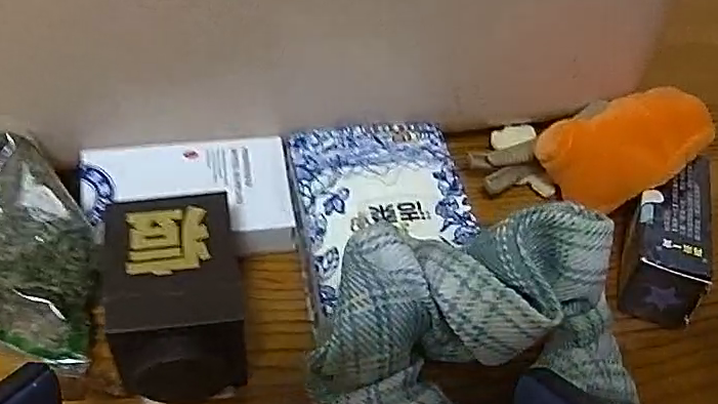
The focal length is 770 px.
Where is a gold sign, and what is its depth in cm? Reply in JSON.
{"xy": [166, 240], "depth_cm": 18.3}
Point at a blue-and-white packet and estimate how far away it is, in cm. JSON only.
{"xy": [380, 198], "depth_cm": 20.3}
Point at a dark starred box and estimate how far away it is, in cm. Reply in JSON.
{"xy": [668, 240], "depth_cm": 19.3}
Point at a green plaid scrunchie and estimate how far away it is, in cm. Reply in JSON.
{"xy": [463, 342], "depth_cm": 15.5}
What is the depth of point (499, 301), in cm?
15.1
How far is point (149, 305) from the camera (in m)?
0.169
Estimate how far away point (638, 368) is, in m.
0.192
